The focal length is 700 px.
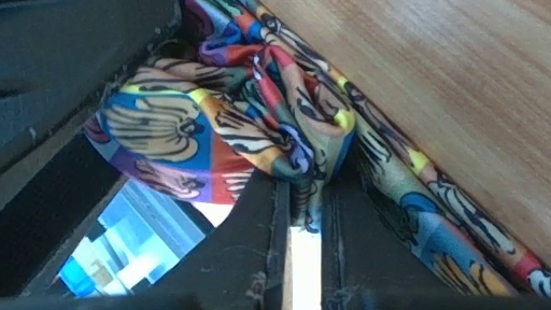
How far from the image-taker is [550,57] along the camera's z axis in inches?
3.29

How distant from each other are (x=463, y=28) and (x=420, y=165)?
0.121 feet

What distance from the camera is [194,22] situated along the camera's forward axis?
0.14m

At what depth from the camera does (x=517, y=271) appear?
4.65 inches

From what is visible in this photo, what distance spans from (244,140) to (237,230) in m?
0.03

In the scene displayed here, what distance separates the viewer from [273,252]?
95 mm

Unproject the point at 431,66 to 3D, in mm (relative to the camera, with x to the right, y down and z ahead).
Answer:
(24, -14, 106)

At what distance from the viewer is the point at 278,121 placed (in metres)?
0.13

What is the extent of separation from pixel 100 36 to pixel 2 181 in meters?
0.03

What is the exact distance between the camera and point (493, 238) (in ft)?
0.39

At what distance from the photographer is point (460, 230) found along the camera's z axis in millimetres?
120

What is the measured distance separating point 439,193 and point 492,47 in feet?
0.13

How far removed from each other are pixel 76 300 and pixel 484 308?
20 mm

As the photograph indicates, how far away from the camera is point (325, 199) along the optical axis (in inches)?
4.66

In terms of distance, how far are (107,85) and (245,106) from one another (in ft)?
0.09

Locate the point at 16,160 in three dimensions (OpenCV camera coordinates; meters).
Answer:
(-0.044, 0.001, 0.121)

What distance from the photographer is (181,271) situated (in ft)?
0.29

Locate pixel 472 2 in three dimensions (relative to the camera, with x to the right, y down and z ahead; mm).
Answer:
(26, -20, 88)
